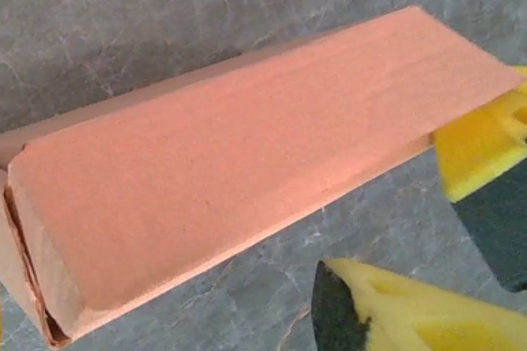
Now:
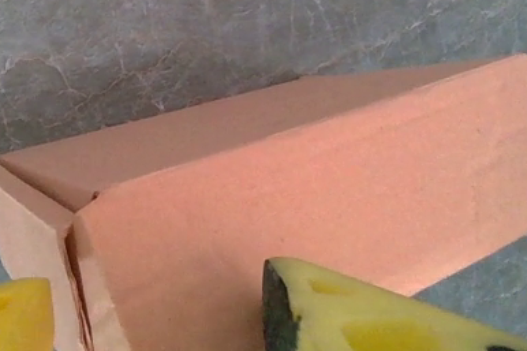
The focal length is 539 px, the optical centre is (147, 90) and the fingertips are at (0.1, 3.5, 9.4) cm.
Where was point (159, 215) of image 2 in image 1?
[80, 154]
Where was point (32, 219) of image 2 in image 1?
out of view
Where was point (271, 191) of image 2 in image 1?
[180, 127]
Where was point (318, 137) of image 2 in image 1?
[224, 84]
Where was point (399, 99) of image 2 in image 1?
[297, 49]
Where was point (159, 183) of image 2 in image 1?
[79, 131]
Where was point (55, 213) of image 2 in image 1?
out of view
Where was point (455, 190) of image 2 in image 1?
[349, 112]
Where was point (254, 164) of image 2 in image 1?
[165, 109]
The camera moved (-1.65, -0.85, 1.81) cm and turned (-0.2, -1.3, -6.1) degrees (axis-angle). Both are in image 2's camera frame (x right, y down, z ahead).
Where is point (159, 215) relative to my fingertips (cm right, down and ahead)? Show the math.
In image 1: (80, 154)
Lens distortion: small
With the camera's turn undone = (80, 154) rotated by (0.2, 1.3, 6.1) degrees = (86, 145)
Disparity in x = 86 - 159 = -73 px
Pixels from centre = 86 - 147 = -61 px
Depth = (focal length × move right - pixels from centre × move ahead) / disparity = (539 × (-1.65) - (-61) × 1.81) / (-73) = (-889.35 - (-110.41)) / (-73) = -778.94 / (-73) = 10.7 cm
Right of the camera = (x - centre x) × depth / focal length = (159 - 147) × 10.7 / 539 = 0.2 cm
Down from the camera = (y - centre y) × depth / focal length = (215 - 90) × 10.7 / 539 = 2.5 cm
From the fingertips = (right, down, depth) - fingertips = (0.2, 2.5, 10.7) - (0.1, 3.5, 9.4) = (0.1, -1.0, 1.3) cm
Between the fingers? no
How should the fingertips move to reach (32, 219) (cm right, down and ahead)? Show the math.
In image 1: out of view, so can't triangulate
Depth by eye ≈ 11.7 cm
Right of the camera = (x - centre x) × depth / focal length = (32 - 147) × 11.7 / 539 = -2.5 cm
Down from the camera = (y - centre y) × depth / focal length = (219 - 90) × 11.7 / 539 = 2.8 cm
From the fingertips = (right, down, depth) - fingertips = (-2.5, 2.8, 11.7) - (0.1, 3.5, 9.4) = (-2.6, -0.7, 2.3) cm
Between the fingers? no
